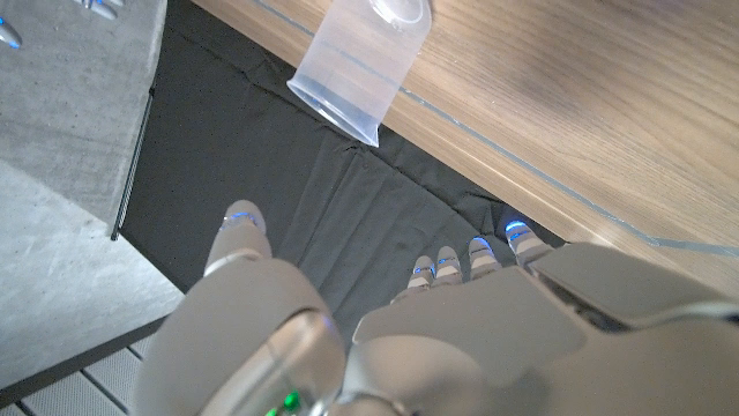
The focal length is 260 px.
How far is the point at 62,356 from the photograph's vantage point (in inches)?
35.75

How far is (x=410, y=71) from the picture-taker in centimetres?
26.1

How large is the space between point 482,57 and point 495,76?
2.0 cm

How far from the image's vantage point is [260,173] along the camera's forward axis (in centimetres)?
69.6

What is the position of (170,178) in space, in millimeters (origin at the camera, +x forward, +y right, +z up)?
(755, -570, 99)

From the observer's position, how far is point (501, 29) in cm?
15.0

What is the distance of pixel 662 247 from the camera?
30.9 centimetres

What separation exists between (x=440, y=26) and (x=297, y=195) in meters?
0.563

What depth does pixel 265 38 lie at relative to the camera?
18.18 inches

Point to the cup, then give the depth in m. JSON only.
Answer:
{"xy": [358, 64], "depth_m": 0.166}

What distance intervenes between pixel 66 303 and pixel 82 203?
13.70 inches

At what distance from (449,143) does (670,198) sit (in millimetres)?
241

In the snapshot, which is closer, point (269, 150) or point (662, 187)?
point (662, 187)

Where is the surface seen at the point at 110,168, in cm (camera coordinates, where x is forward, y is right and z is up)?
(73.0, -72.2, 12.3)

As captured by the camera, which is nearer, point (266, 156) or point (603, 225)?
point (603, 225)

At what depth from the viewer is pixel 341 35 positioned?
0.162 m

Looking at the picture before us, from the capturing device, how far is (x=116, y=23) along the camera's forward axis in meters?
0.580

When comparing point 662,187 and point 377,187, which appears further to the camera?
point 377,187
